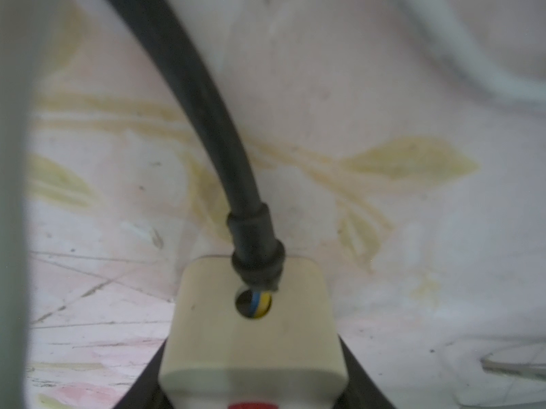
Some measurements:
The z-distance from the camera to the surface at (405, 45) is 0.040 m.
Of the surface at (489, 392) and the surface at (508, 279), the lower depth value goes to the surface at (508, 279).
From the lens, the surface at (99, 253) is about 0.068 m away.
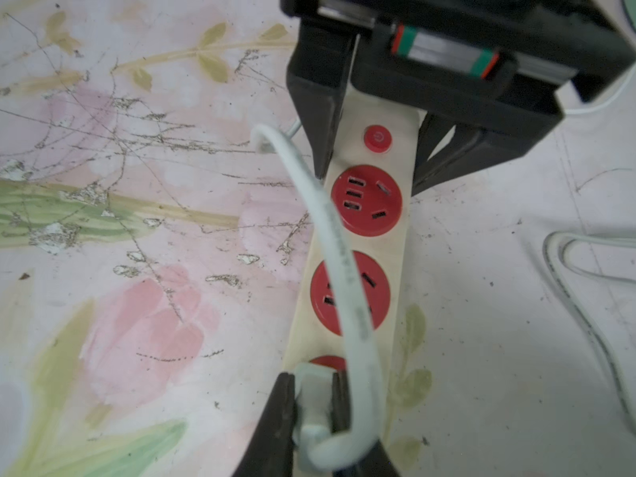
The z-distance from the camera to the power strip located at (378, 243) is 0.124 m.
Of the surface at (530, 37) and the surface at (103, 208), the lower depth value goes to the surface at (530, 37).
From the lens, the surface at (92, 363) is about 0.143 m away.
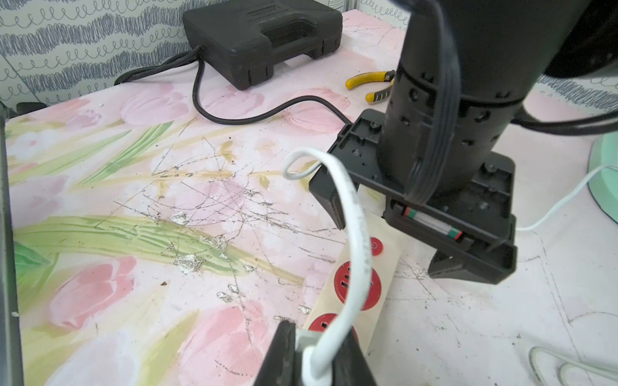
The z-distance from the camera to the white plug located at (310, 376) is 0.073 m.
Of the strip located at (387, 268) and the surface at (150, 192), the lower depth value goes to the strip located at (387, 268).
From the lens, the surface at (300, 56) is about 0.499 m away.
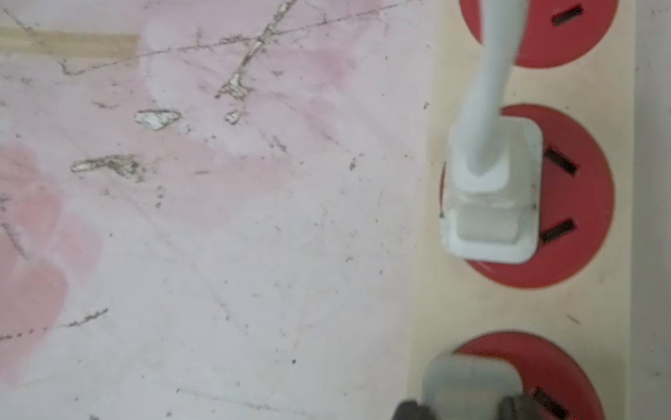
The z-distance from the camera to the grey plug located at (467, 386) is 0.096 m.
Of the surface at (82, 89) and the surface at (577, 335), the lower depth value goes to the surface at (577, 335).
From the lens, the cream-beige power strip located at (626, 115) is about 0.101 m away.
